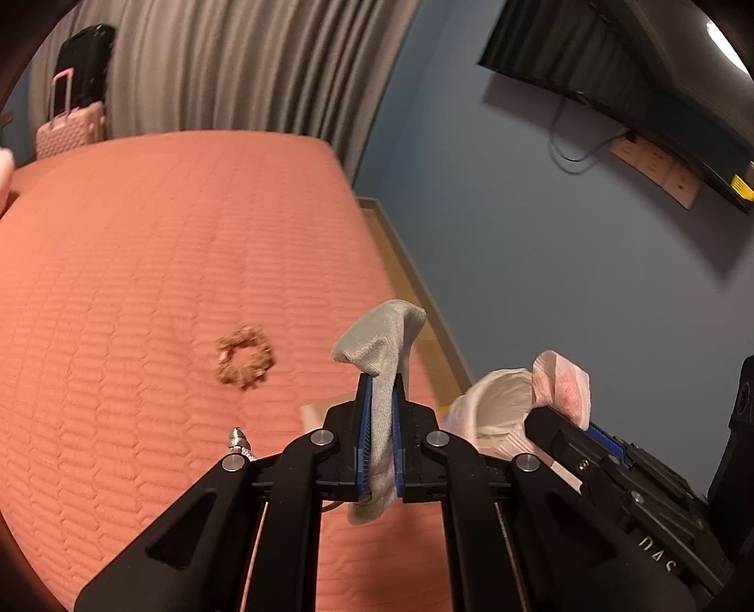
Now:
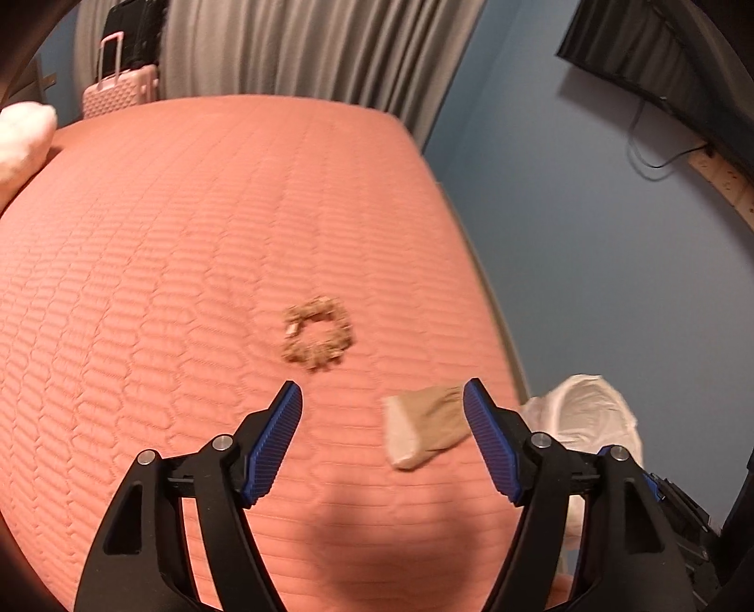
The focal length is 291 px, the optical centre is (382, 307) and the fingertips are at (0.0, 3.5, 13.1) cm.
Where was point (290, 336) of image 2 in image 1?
[222, 362]
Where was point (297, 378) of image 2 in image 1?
[231, 396]
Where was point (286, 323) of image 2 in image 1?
[219, 351]
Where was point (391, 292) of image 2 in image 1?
[308, 315]
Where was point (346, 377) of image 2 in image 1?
[270, 392]
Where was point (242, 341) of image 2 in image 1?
[186, 369]
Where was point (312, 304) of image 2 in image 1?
[238, 333]
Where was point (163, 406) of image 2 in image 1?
[129, 429]
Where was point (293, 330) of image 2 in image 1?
[224, 357]
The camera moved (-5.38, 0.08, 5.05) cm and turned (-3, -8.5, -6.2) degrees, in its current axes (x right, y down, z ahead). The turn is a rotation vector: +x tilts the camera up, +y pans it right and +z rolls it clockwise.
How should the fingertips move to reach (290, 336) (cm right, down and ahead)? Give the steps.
Match in image 1: (222, 362)
Lens distortion: too large to triangulate
Depth: about 27.1 cm
Right of the camera: about -8.9 cm
Down from the camera: about 2.8 cm
From the fingertips = (right, down, depth) - fingertips = (-8.9, 2.8, 27.1) - (0.0, 3.5, 13.1) = (-8.9, -0.7, 14.0) cm
Would the fingertips close on that exact spot? no
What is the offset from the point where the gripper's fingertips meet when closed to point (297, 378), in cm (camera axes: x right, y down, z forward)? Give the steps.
Match in image 1: (231, 396)
Lens distortion: too large to triangulate
Depth: about 25.8 cm
Right of the camera: about -7.9 cm
Down from the camera: about 6.6 cm
From the fingertips = (right, down, depth) - fingertips = (-7.9, 6.6, 25.8) - (0.0, 3.5, 13.1) = (-7.9, 3.1, 12.7) cm
Would the fingertips close on that exact spot? no
